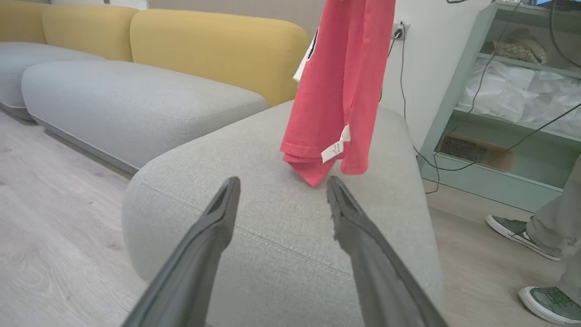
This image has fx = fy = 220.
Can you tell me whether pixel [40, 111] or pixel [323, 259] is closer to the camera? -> pixel [323, 259]
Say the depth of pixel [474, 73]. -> 1.043 metres
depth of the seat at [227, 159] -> 0.434 metres
